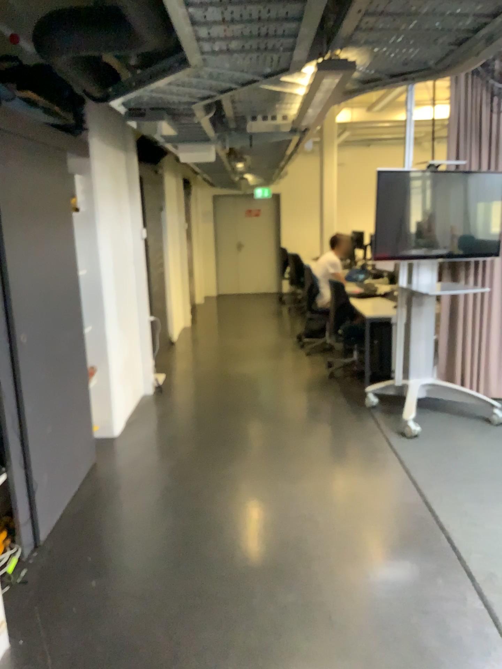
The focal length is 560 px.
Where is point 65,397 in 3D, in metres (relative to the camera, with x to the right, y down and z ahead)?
(-1.04, 0.39, 3.16)

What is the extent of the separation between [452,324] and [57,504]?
11.0 ft

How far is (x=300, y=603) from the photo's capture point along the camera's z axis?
7.65 feet

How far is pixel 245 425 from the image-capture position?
427cm

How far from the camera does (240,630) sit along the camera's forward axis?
2209mm

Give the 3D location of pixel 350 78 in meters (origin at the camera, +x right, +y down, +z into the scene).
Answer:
(0.42, -1.04, 2.35)

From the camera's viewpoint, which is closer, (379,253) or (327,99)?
(327,99)

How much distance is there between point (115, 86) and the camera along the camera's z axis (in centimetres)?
248

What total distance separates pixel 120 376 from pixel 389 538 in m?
2.44

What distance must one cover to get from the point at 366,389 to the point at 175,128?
2646 millimetres

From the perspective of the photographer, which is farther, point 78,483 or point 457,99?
point 457,99

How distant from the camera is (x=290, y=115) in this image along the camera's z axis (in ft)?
10.00

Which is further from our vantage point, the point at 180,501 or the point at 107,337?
the point at 107,337

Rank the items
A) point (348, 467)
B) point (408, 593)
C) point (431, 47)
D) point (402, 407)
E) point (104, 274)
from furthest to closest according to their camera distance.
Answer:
1. point (402, 407)
2. point (104, 274)
3. point (348, 467)
4. point (408, 593)
5. point (431, 47)

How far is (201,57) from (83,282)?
2116 millimetres

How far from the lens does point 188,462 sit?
12.0ft

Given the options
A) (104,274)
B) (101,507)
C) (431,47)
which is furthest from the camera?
(104,274)

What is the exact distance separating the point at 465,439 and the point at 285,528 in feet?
5.48

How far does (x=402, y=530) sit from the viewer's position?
283cm

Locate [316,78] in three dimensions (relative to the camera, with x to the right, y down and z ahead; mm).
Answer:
(273, -1023, 2309)

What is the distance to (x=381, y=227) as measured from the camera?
402 cm

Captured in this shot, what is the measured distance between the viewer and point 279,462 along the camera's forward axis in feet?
11.9

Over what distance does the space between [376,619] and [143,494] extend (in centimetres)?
154
